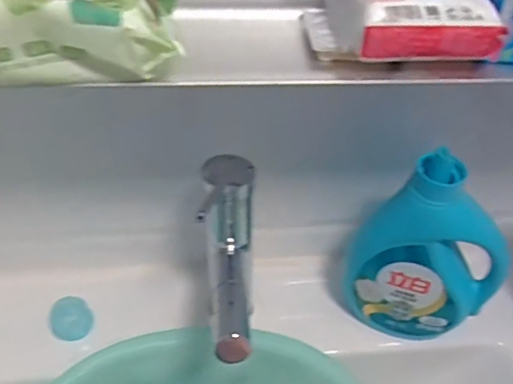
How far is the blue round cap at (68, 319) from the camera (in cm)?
59.0
